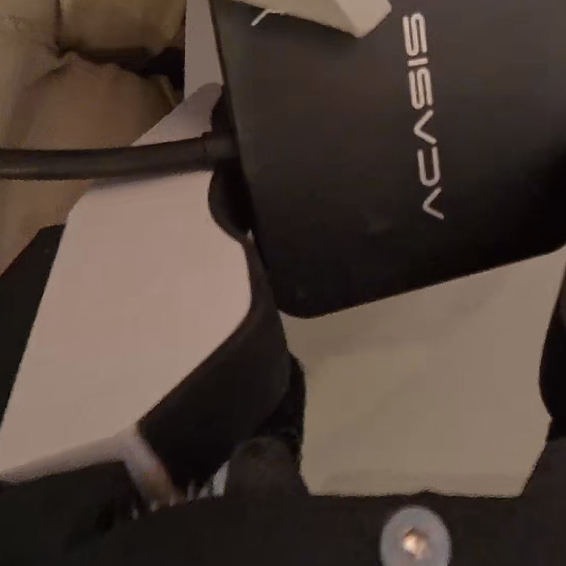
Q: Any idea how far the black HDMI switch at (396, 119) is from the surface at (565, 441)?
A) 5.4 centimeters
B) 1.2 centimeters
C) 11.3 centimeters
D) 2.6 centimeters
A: A
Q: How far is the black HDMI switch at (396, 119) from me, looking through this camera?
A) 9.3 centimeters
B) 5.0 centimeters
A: A
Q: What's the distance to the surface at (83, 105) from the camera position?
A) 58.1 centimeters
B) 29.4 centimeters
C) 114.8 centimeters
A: B
